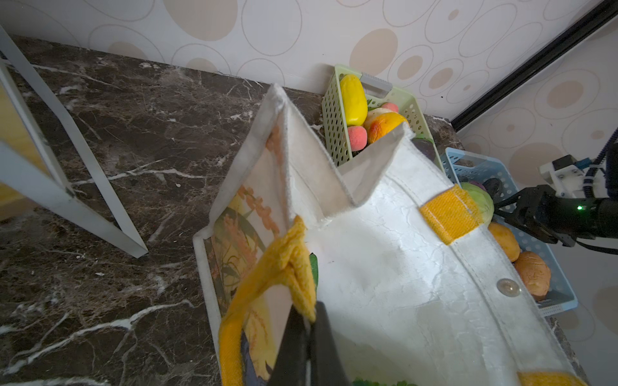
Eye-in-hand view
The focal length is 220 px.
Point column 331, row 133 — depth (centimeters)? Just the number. 40.3
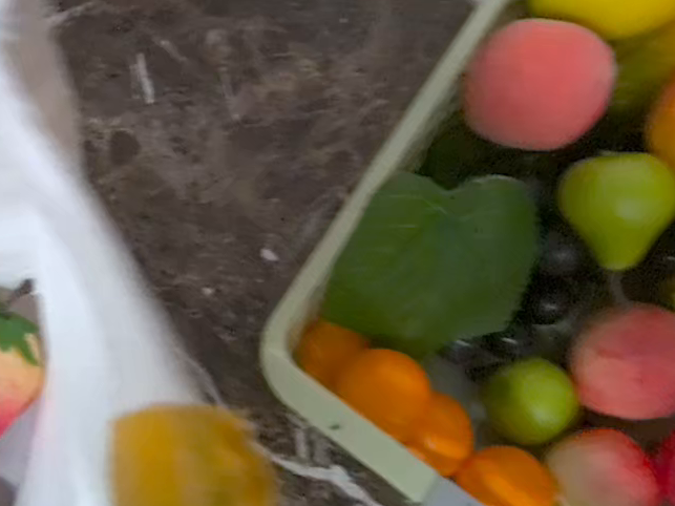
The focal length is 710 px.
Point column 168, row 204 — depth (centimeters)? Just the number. 32.9
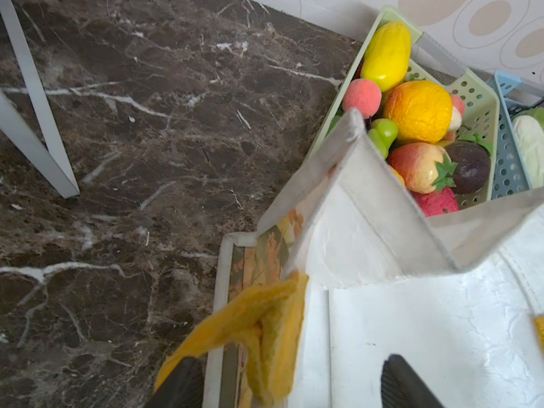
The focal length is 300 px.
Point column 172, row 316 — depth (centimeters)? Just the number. 27.3
